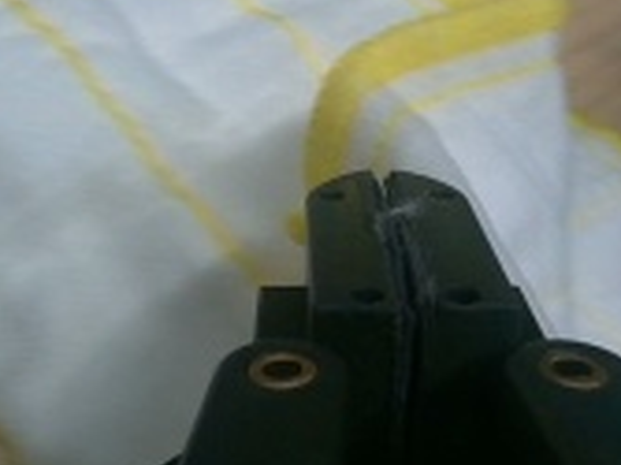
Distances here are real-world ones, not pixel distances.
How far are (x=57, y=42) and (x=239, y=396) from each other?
8.5 centimetres

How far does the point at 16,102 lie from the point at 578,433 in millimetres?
98

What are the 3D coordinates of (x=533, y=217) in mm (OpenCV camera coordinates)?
(33, -2, 120)

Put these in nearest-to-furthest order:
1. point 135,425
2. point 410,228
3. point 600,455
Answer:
point 600,455 < point 410,228 < point 135,425

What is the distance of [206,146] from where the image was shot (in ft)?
0.45

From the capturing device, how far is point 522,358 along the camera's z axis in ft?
0.24

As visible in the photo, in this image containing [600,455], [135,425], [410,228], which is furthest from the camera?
[135,425]

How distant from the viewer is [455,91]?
11.2 cm

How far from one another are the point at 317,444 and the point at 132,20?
0.339 ft

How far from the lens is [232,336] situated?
0.13 m

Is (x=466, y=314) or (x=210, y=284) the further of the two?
(x=210, y=284)

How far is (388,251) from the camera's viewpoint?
89mm

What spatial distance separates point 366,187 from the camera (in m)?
0.10

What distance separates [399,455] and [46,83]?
83 mm

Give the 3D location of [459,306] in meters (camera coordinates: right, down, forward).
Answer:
(0.014, 0.007, 0.077)

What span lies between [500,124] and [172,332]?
58 millimetres

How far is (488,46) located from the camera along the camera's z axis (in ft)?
0.41

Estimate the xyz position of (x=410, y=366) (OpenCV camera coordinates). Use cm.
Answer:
(1.0, 1.3, 8.1)

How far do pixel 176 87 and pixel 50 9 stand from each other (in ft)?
0.08

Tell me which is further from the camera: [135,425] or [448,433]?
[135,425]

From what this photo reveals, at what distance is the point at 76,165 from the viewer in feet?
0.41

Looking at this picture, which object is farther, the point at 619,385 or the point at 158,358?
the point at 158,358

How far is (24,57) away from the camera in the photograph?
0.13m
